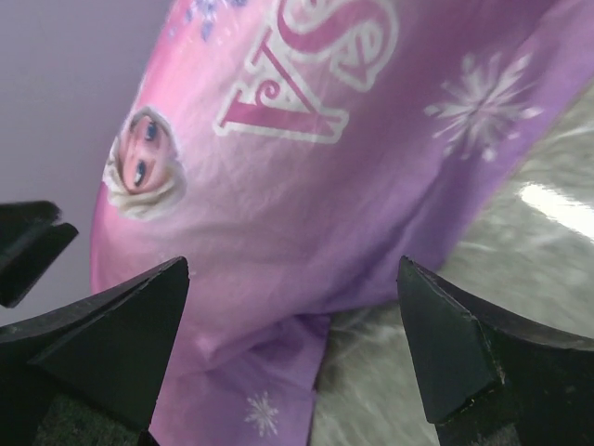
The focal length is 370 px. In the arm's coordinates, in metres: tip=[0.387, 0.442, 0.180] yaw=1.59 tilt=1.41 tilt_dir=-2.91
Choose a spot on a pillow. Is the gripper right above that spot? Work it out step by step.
Pillow: at (303, 143)
Going straight down, the gripper lands at: (487, 311)
Error right in the image ≈ -0.038 m
Error up in the image ≈ 0.099 m
Image right, in the arm's axes = (cos(yaw), sin(yaw)) = (cos(1.59), sin(1.59)) = (-0.019, 1.000)
Image up, in the arm's axes = (-sin(yaw), cos(yaw)) = (-1.000, -0.019)
Move = error right × image right + error up × image up = -0.038 × (-0.019, 1.000) + 0.099 × (-1.000, -0.019) = (-0.098, -0.040) m
Goal = tip + move = (0.387, 0.442) + (-0.098, -0.040) = (0.289, 0.402) m
Distance to move = √((-0.098)² + (-0.040)²) = 0.106 m
Lined up (within 0.02 m)? 0.106 ≥ 0.02, so no
